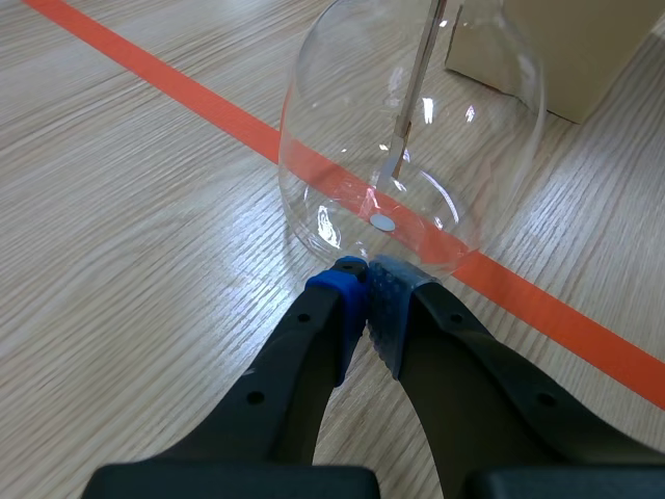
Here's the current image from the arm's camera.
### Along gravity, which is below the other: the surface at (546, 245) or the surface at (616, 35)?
The surface at (546, 245)

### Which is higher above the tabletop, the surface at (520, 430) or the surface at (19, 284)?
The surface at (520, 430)

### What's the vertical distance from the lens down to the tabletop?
14.8 centimetres

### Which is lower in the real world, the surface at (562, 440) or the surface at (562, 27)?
The surface at (562, 27)

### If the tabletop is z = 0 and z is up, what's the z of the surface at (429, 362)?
3.8 centimetres

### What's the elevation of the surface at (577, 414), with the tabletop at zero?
7.1 centimetres

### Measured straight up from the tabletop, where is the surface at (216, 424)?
6.7 centimetres

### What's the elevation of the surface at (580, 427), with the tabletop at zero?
7.3 centimetres

